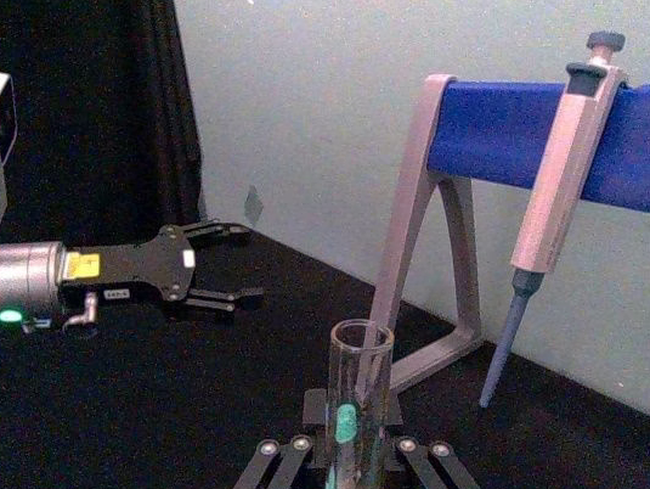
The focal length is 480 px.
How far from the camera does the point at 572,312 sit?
0.440 m

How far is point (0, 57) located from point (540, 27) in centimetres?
82.6

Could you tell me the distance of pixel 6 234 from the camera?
84.9cm

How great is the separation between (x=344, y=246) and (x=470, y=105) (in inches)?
14.80

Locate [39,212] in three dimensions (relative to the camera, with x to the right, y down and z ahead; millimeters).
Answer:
(-525, -59, 878)

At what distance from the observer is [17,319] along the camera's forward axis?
0.354 metres

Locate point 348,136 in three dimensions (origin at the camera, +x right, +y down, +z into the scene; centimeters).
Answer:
(3.1, -14.3, 63.8)

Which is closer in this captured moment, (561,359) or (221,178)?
(561,359)

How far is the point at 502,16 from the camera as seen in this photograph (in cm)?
43.0

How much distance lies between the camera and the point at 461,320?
19.70 inches

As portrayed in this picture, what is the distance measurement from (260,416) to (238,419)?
1.9 cm

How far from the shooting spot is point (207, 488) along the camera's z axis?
1.106 feet

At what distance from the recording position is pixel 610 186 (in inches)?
10.75

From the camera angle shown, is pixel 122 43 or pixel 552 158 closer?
pixel 552 158

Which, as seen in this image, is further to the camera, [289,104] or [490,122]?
[289,104]

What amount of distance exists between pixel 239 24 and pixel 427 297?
0.522 m

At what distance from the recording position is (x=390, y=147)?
58.3 centimetres

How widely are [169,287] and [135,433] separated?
0.130 metres

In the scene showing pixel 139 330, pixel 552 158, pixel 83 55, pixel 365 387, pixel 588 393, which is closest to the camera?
pixel 365 387

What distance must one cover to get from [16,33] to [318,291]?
0.674m

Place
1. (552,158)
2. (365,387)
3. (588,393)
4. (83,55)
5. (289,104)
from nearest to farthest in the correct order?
(365,387), (552,158), (588,393), (289,104), (83,55)

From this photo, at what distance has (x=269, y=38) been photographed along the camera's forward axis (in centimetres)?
71.6

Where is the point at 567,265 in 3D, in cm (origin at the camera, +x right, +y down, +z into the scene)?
(22.3, 2.0, 43.4)
